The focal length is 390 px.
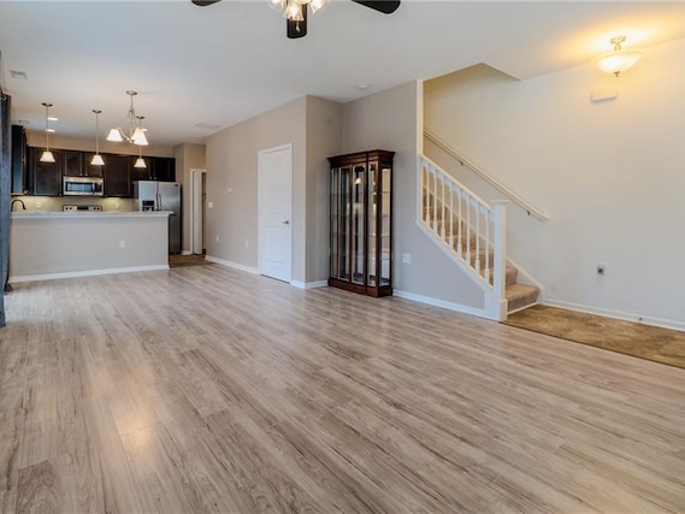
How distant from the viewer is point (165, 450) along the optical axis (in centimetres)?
167

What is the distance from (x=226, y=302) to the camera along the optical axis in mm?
4446

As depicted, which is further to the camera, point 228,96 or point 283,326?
point 228,96

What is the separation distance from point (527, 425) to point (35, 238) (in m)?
6.65

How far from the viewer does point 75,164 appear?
821cm

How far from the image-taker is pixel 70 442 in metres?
1.70

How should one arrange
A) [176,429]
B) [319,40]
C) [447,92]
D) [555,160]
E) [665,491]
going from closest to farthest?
[665,491]
[176,429]
[319,40]
[555,160]
[447,92]

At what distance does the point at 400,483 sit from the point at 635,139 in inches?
162

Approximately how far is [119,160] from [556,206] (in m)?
8.85

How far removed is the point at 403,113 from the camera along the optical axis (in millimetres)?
4779

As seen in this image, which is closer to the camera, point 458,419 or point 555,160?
point 458,419

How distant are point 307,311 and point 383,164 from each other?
204 centimetres

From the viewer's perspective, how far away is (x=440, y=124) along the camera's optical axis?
555 cm

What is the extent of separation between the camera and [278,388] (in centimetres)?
231

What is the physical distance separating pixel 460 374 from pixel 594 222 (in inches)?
110

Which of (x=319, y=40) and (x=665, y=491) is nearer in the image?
(x=665, y=491)

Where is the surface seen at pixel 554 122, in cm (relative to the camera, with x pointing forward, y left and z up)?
(445, -238, 152)

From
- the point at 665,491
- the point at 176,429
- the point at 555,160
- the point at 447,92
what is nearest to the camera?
the point at 665,491

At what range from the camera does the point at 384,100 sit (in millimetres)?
4996

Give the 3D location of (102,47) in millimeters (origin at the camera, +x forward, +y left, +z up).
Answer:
(3618, 2307, 2015)

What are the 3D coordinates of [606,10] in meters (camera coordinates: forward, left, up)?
(3.05, -2.01, 1.89)

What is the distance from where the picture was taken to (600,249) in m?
4.21

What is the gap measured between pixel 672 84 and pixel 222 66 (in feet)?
14.4
